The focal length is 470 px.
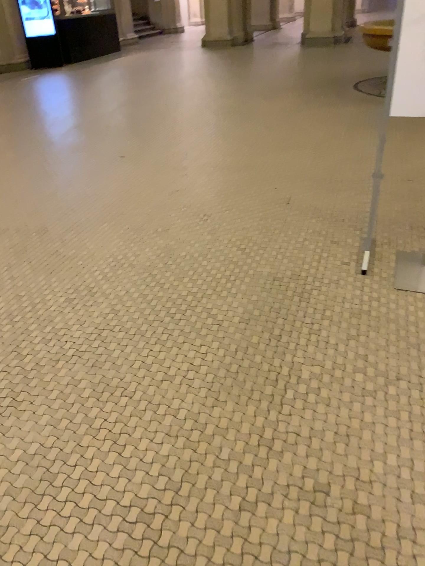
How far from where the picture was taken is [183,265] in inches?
103

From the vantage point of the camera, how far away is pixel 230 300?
7.50ft

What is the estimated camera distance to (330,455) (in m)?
1.50

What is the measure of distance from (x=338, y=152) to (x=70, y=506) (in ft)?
11.9

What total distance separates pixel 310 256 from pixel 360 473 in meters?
1.37

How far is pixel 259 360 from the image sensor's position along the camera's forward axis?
1906 mm

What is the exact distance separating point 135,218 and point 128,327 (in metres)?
1.23

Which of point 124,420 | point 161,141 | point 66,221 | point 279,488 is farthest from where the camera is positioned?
point 161,141

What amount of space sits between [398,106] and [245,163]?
202 centimetres

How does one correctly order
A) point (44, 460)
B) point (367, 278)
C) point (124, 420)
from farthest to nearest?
point (367, 278) → point (124, 420) → point (44, 460)

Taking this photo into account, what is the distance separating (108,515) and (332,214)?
2.31 metres

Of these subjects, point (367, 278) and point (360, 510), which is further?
point (367, 278)

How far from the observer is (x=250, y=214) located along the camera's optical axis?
10.3 ft

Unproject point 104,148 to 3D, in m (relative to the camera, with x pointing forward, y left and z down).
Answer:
(4.63, 1.06, -1.27)

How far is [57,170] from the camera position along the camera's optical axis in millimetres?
4176

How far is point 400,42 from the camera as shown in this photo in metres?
2.06

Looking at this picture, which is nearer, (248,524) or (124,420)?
(248,524)

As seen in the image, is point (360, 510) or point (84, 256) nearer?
point (360, 510)

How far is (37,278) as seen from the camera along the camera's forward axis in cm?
258

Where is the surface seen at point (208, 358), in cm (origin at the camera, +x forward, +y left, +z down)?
(193, 1, 34)

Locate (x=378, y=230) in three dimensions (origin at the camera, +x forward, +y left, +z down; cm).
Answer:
(284, -101, -28)

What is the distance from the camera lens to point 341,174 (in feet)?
12.1

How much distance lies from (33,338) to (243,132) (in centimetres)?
339
